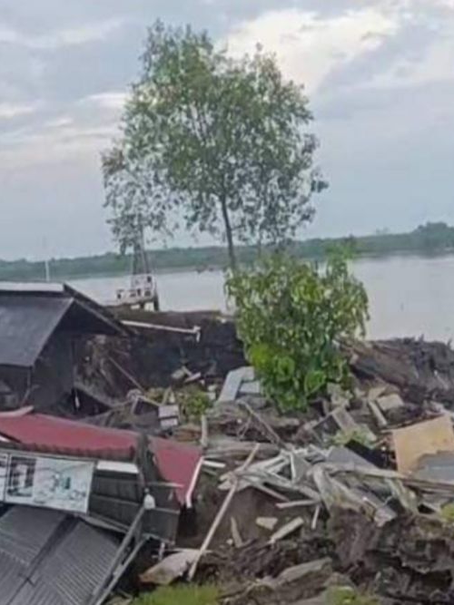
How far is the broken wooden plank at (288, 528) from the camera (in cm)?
1023.4
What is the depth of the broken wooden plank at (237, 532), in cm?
1028.9
